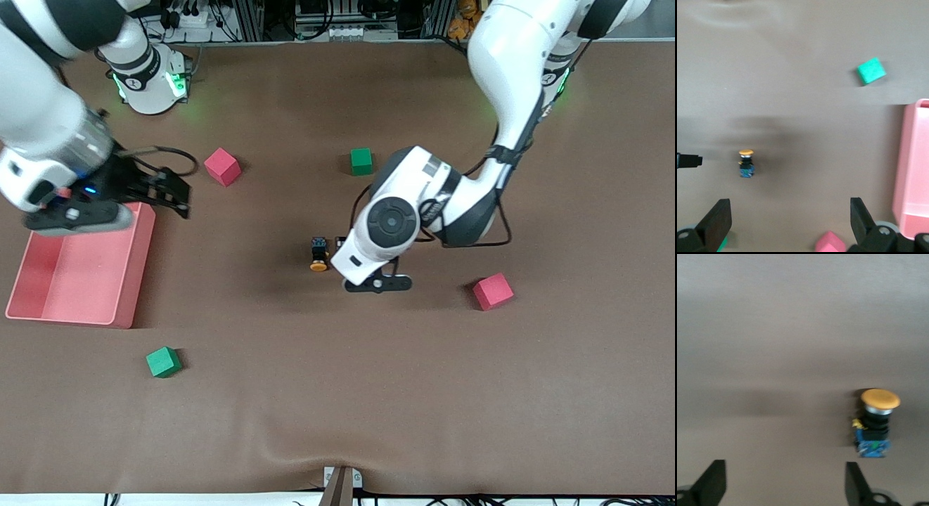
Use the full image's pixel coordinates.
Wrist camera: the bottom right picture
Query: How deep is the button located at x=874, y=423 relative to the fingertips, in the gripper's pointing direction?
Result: 9.3 centimetres
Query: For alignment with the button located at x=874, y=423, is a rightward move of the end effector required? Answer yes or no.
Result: yes
